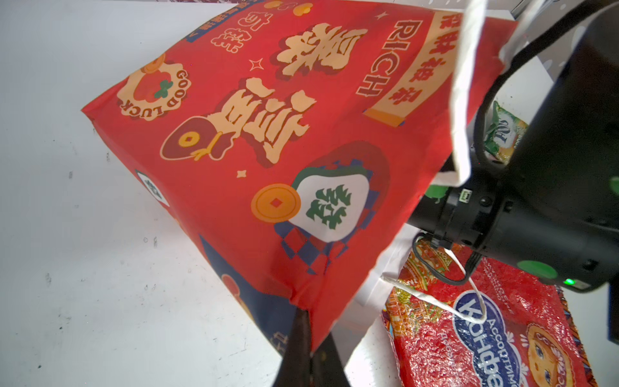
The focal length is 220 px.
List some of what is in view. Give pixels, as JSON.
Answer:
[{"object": "white cord handle", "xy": [465, 84]}]

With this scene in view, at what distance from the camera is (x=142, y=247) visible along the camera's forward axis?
0.810 feet

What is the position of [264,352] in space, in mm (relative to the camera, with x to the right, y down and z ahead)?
(-48, 169, 240)

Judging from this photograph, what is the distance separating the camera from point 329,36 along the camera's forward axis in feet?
0.557

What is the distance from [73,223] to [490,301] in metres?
0.476

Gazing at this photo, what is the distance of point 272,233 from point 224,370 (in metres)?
0.208

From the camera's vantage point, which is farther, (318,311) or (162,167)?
(162,167)

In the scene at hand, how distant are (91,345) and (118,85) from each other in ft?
0.766

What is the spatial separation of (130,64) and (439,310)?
1.629 ft

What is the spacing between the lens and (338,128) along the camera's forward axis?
0.130m

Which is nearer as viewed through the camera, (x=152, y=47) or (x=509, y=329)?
(x=509, y=329)

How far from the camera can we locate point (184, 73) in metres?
0.175

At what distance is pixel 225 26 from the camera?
197 mm

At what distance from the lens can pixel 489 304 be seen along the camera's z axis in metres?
0.246

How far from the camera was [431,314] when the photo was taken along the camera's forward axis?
0.237 meters

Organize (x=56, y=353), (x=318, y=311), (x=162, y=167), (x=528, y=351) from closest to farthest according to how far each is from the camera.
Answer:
1. (x=318, y=311)
2. (x=162, y=167)
3. (x=56, y=353)
4. (x=528, y=351)

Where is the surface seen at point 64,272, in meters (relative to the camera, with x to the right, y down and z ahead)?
(-0.254, 0.082, 0.227)

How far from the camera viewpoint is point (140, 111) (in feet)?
0.545
